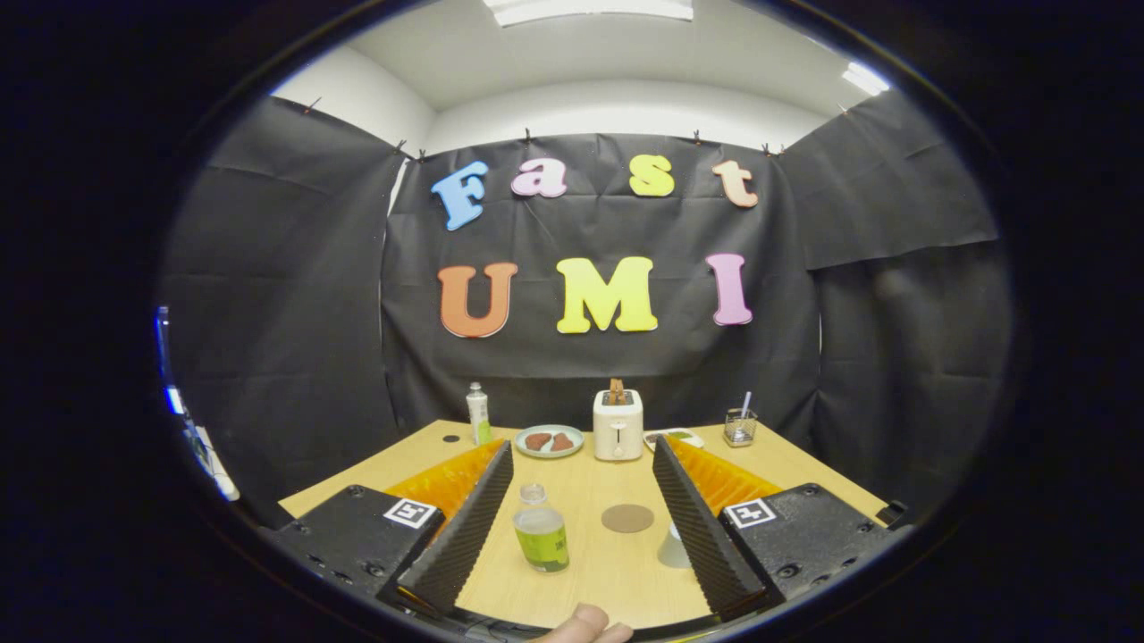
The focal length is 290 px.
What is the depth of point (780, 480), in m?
0.423
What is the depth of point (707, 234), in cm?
97.8
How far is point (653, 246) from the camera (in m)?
1.003
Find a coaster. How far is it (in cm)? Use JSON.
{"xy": [626, 519], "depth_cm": 40.8}
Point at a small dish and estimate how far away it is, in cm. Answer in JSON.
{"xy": [554, 430], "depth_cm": 84.4}
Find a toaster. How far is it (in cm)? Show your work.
Pixel: (618, 418)
Endpoints: (593, 425), (642, 425)
Size in pixels = 642 − 593 = 49 px
Physical size ≈ 12.2 cm
Distance from the camera = focal length × physical size ÷ size in pixels = 290 × 12.2 ÷ 49 = 72.2 cm
